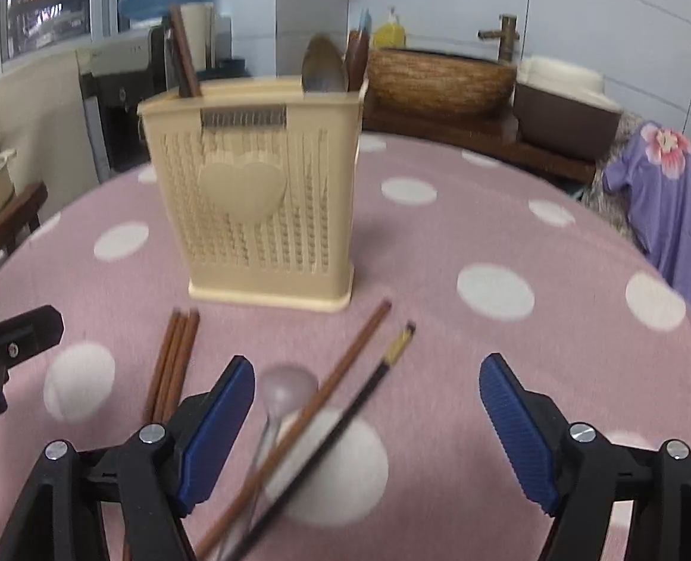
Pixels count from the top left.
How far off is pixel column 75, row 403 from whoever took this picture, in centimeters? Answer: 19.4 cm, roughly.
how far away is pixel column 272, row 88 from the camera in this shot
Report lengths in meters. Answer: It's roughly 0.236 m from the lens.
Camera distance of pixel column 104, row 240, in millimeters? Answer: Looks like 351 mm.
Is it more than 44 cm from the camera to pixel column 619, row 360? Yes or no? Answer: No
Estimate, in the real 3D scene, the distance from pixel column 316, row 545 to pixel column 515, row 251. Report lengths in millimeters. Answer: Roughly 312 mm in a straight line.
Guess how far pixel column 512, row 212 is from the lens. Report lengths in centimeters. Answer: That's 40.5 cm.
